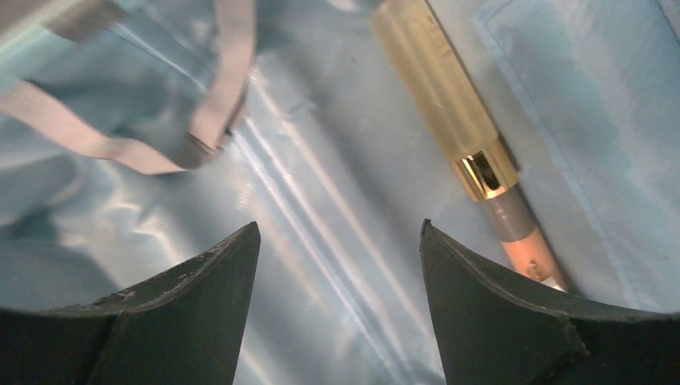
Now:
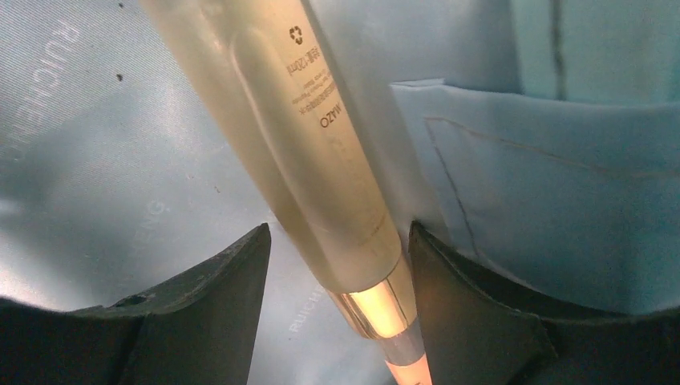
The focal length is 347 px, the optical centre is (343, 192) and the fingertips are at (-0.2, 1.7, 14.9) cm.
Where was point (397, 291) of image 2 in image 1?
[498, 160]
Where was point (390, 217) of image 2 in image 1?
[483, 110]
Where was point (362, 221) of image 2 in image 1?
[464, 111]
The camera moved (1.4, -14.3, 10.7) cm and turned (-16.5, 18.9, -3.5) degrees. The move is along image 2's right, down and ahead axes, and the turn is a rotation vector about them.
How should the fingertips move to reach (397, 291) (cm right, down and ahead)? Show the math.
Same point in image 1: (498, 160)
Lens distortion: small
Without the rotation = (498, 160) rotated by (16.5, -18.9, 3.5) degrees = (384, 67)
Parallax in y = 67 - 291 = -224 px
Pixels from centre = 67 - 192 = -125 px
Depth = (focal length * move down - pixels from centre * move ahead) / parallax = (347 * (-14.3) - (-125) * 10.7) / (-224) = (-4962.1 - (-1337.5)) / (-224) = -3624.6 / (-224) = 16.2 cm
Right of the camera = (x - centre x) * depth / focal length = (397 - 343) * 16.2 / 347 = 2.5 cm
Down from the camera = (y - centre y) * depth / focal length = (291 - 192) * 16.2 / 347 = 4.6 cm
From the fingertips = (right, down, depth) - fingertips = (2.5, 4.6, 16.2) - (-0.2, 1.7, 14.9) = (2.7, 2.9, 1.3) cm
Between the fingers? no
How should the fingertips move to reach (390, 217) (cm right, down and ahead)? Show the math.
Same point in image 1: (483, 110)
Lens distortion: small
Without the rotation = (483, 110) rotated by (16.5, -18.9, 3.5) degrees = (377, 10)
Parallax in y = 10 - 217 = -207 px
Pixels from centre = 10 - 192 = -182 px
Depth = (focal length * move down - pixels from centre * move ahead) / parallax = (347 * (-14.3) - (-182) * 10.7) / (-207) = (-4962.1 - (-1947.4)) / (-207) = -3014.7 / (-207) = 14.6 cm
Right of the camera = (x - centre x) * depth / focal length = (390 - 343) * 14.6 / 347 = 2.0 cm
Down from the camera = (y - centre y) * depth / focal length = (217 - 192) * 14.6 / 347 = 1.1 cm
From the fingertips = (right, down, depth) - fingertips = (2.0, 1.1, 14.6) - (-0.2, 1.7, 14.9) = (2.2, -0.6, -0.3) cm
Between the fingers? maybe
